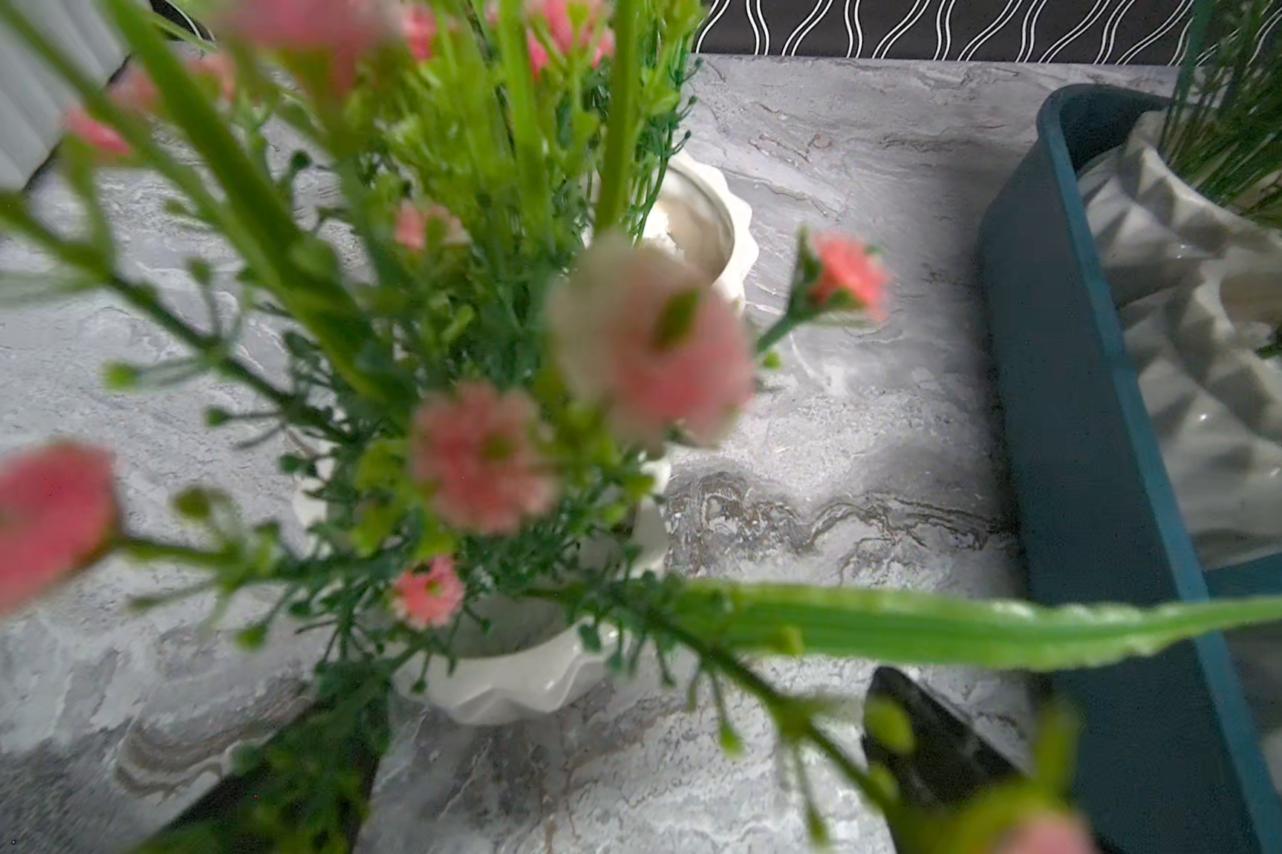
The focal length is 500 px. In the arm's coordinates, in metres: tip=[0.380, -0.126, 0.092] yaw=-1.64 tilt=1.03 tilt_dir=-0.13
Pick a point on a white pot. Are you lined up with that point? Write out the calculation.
White pot: at (1160, 227)
Where the gripper would land if lowered vertically: (601, 727)
Error right in the image ≈ 0.214 m
Error up in the image ≈ 0.161 m
Image right, in the arm's axes = (cos(yaw), sin(yaw)) = (cos(-1.64), sin(-1.64)) = (-0.069, -0.998)
Image up, in the arm's axes = (-sin(yaw), cos(yaw)) = (0.998, -0.069)
Move = error right × image right + error up × image up = 0.214 × (-0.069, -0.998) + 0.161 × (0.998, -0.069) = (0.146, -0.225) m
Goal = tip + move = (0.380, -0.126) + (0.146, -0.225) = (0.526, -0.351) m
Length of the move = √(0.146² + (-0.225)²) = 0.268 m
Lined up (within 0.02 m)? 0.268 ≥ 0.02, so no
